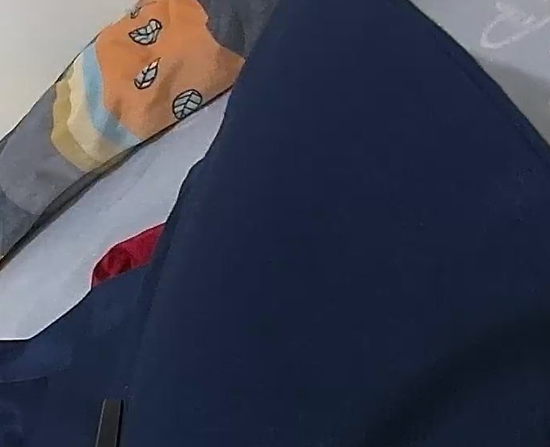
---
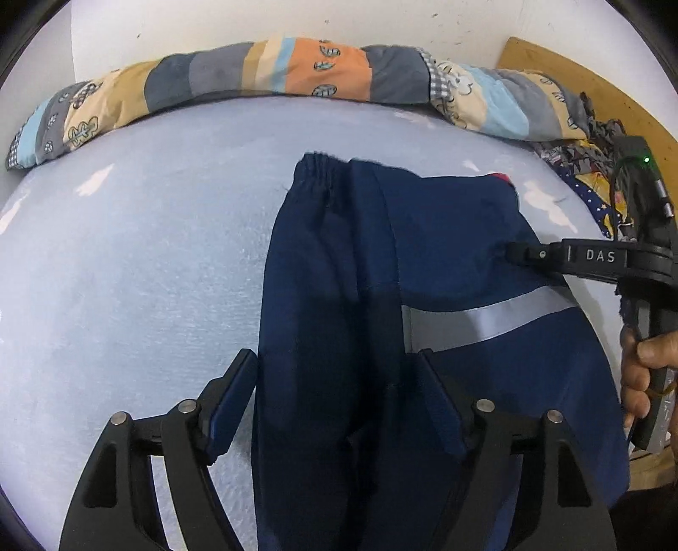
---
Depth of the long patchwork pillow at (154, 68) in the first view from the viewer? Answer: Somewhere near 54.1 cm.
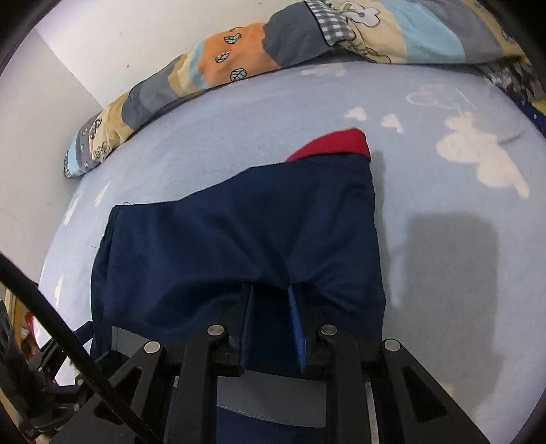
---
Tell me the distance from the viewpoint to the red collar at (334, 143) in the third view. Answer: I'd say 13.3 cm.
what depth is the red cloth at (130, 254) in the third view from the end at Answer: It's 40.6 cm away.
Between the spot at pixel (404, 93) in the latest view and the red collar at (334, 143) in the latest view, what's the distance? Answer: Roughly 19.7 cm in a straight line.
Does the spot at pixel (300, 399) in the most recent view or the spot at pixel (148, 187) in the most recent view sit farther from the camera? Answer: The spot at pixel (148, 187) in the most recent view is more distant.
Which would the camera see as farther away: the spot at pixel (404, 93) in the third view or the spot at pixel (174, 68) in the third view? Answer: Probably the spot at pixel (174, 68) in the third view.
